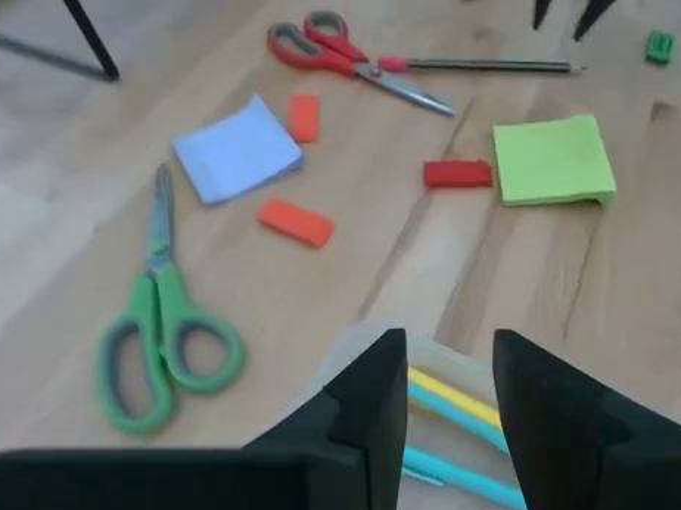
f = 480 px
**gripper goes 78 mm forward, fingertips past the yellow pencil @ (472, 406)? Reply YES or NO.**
NO.

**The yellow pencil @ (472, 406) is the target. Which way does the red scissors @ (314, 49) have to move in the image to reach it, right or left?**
Right.

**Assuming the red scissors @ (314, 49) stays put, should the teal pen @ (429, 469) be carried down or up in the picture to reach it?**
Up.

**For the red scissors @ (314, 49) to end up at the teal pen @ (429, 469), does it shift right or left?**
Right.

